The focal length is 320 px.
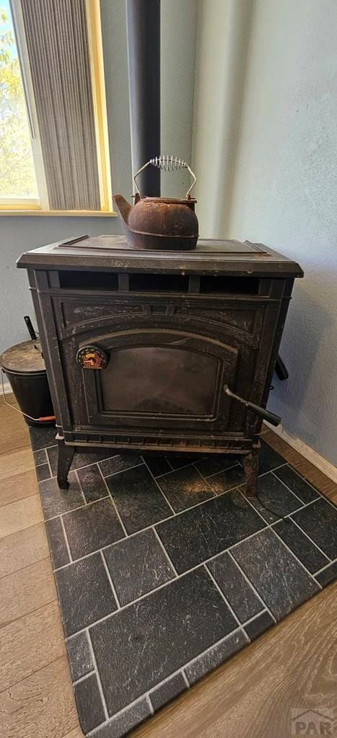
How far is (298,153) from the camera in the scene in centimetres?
119

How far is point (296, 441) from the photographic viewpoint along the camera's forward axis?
148 cm

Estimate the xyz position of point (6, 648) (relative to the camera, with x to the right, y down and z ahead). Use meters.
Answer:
(-0.41, 0.71, 0.81)

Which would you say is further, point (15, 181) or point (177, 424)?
point (15, 181)

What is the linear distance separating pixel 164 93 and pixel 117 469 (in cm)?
179

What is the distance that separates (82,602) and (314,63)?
1.85 m

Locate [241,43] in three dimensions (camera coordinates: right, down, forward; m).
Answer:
(0.30, -1.36, 1.33)

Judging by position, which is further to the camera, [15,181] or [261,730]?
[15,181]

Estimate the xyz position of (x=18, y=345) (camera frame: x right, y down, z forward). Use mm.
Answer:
(-750, -117, 1594)

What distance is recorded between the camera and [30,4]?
126 cm

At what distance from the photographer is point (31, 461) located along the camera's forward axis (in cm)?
138

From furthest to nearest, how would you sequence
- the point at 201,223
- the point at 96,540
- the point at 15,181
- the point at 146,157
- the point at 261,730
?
the point at 201,223 → the point at 15,181 → the point at 146,157 → the point at 96,540 → the point at 261,730

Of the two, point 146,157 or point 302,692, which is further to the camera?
point 146,157

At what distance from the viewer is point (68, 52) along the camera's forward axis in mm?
1353

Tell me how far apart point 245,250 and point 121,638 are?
3.86 ft

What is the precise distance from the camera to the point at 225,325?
0.90 meters

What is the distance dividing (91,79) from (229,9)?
0.63 metres

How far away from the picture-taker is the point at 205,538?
1.07 meters

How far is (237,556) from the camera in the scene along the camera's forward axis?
102cm

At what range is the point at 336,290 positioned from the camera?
1.17 meters

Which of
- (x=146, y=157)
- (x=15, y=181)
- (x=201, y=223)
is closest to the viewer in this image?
(x=146, y=157)

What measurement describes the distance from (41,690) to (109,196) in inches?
74.8

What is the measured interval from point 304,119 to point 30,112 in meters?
1.16
